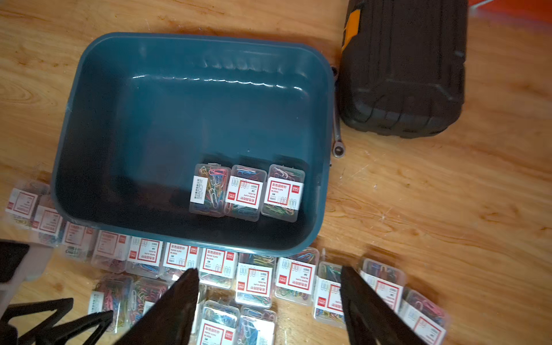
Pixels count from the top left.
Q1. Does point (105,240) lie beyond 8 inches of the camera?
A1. yes

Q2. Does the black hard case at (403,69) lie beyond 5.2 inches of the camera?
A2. yes

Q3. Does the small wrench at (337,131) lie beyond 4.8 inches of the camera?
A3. yes

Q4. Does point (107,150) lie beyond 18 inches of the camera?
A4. no

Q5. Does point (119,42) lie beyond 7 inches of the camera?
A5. yes

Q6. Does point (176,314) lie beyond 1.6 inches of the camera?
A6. yes

